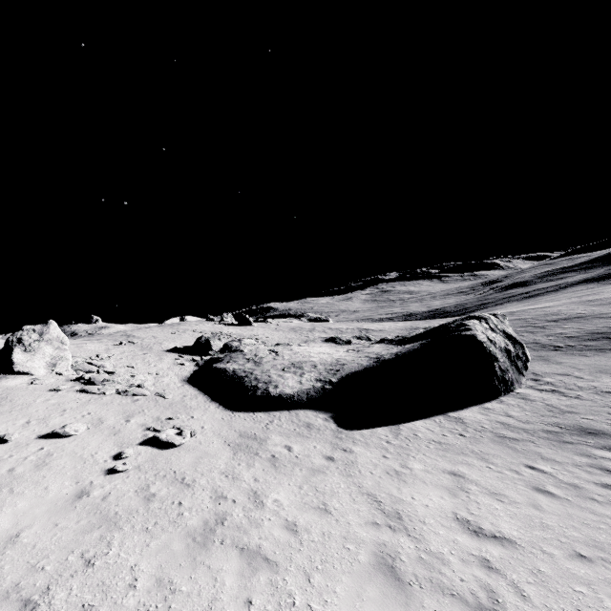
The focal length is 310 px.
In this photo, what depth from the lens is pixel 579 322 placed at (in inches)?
1471

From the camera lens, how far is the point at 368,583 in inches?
225

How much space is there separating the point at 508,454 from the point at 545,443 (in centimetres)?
235

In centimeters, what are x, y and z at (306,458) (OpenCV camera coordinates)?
(5, 565, 1127)

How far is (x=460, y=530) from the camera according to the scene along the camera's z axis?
23.7ft

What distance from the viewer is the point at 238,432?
13.8m

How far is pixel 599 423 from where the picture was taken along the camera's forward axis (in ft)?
45.6

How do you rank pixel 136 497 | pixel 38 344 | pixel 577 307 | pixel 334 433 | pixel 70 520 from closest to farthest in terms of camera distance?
pixel 70 520
pixel 136 497
pixel 334 433
pixel 38 344
pixel 577 307

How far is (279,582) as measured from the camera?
18.8 ft

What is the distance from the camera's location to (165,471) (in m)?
10.1

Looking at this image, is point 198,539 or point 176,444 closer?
point 198,539

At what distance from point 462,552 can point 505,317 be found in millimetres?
25335

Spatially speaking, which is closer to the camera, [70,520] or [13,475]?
[70,520]

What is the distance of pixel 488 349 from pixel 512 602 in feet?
56.4

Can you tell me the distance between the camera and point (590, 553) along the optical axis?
251 inches

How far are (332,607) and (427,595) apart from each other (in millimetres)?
1723

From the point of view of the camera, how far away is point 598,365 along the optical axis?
896 inches

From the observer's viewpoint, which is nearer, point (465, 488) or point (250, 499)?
point (250, 499)

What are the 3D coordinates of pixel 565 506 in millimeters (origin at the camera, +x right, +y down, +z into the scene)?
(6859, 5298, 8055)

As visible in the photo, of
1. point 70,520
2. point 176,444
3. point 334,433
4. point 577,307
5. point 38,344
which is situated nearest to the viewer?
point 70,520

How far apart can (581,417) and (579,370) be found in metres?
10.1

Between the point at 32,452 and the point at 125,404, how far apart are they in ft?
18.2

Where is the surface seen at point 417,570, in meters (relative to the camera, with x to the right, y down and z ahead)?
(2.21, 5.21, 6.01)
